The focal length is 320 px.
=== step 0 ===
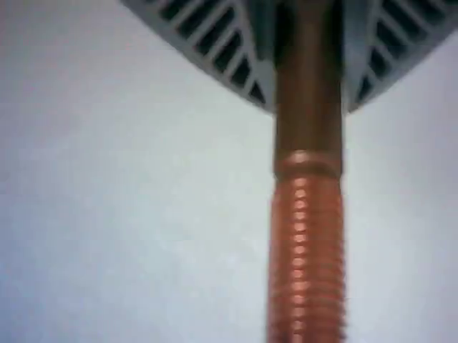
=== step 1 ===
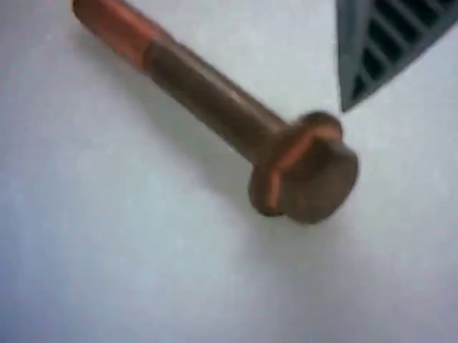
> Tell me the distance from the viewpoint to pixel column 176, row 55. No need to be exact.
10 cm.
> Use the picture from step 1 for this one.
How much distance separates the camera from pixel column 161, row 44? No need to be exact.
10 cm.
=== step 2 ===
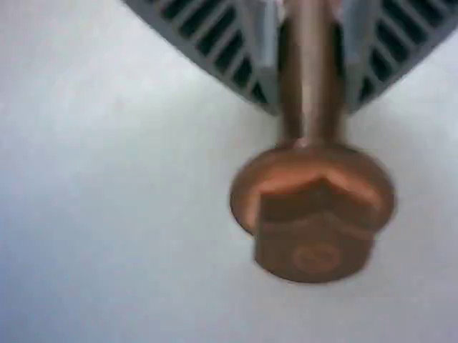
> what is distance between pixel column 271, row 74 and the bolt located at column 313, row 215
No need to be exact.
3 cm.
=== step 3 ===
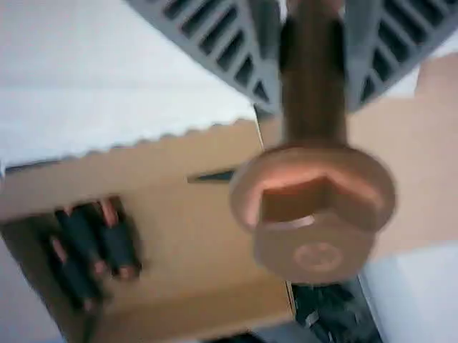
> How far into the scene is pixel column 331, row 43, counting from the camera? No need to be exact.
8 cm.
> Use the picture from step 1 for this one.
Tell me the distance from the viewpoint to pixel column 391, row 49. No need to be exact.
7 cm.
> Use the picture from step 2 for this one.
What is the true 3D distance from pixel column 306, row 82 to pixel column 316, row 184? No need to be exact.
3 cm.
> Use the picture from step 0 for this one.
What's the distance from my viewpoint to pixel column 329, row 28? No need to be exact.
8 cm.
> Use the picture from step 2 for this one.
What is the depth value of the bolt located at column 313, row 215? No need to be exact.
6 cm.
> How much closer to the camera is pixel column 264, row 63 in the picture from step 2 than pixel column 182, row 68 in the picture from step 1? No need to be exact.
3 cm.
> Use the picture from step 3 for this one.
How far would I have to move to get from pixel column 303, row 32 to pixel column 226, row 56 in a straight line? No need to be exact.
2 cm.
